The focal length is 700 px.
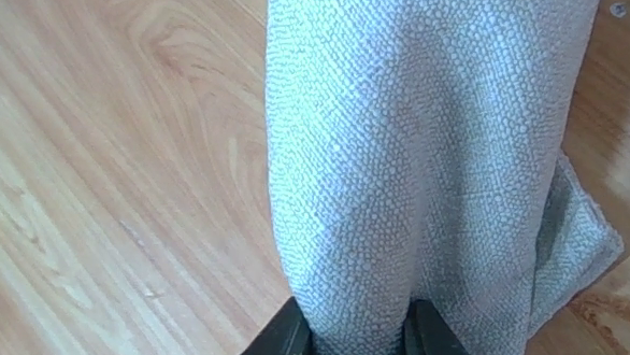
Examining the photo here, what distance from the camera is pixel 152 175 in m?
0.215

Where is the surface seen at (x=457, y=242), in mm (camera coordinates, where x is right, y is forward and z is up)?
(28, 133, -13)

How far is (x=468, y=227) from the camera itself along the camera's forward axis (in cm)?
13.2

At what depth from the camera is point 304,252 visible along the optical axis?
0.403 feet

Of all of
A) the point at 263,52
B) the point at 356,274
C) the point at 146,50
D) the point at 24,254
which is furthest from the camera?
the point at 24,254

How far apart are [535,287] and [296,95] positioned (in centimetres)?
6.5

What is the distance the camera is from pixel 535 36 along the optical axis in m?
0.125

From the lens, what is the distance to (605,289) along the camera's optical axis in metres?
0.139

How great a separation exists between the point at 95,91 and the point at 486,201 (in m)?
0.142

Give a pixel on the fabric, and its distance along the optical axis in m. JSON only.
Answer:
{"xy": [420, 94], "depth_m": 0.123}

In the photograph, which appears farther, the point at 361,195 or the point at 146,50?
the point at 146,50

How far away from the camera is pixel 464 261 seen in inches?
5.26

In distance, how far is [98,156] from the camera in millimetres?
228

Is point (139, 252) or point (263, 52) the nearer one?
point (263, 52)

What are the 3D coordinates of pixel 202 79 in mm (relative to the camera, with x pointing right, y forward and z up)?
(-31, 199, 27)

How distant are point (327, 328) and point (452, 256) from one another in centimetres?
3.0

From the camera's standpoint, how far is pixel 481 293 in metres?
0.135

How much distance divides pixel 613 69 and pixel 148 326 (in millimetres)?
158
